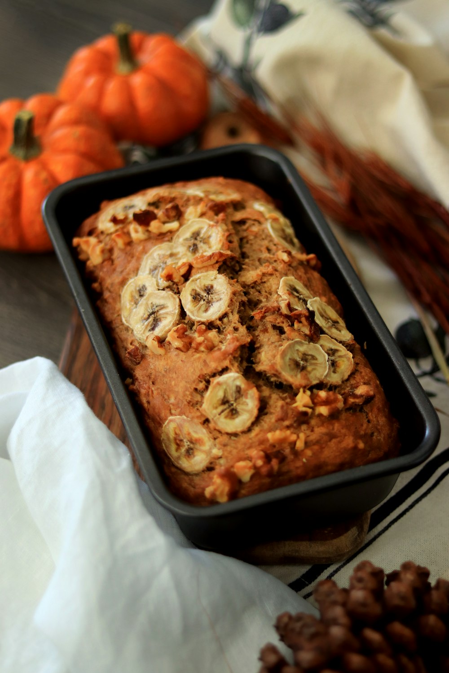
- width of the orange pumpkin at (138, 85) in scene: 8.9 cm
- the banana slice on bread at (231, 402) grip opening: 2.6 cm
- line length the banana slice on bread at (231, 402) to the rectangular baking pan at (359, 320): 8.1 cm
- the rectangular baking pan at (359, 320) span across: 12.5 cm
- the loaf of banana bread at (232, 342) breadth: 10.1 cm
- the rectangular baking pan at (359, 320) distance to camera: 48.1 cm
